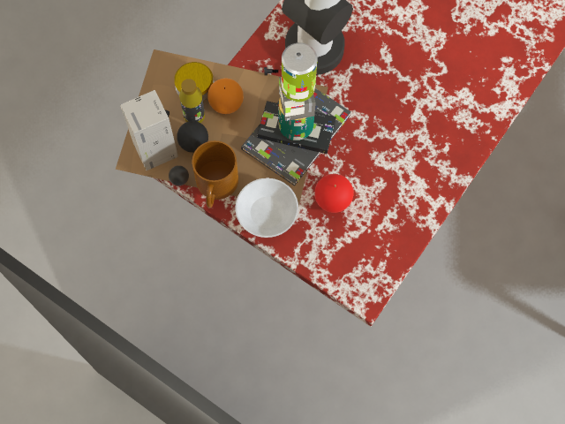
The real-world distance between the bottle at pixel (192,102) and the ball at pixel (178,175) is approximately 0.15 m.
From the look of it, the spot at pixel (515,278) is 2.83 m from the camera.
For the can at pixel (298,72) versus the spot at pixel (554,321), closer to the camera is the can at pixel (298,72).
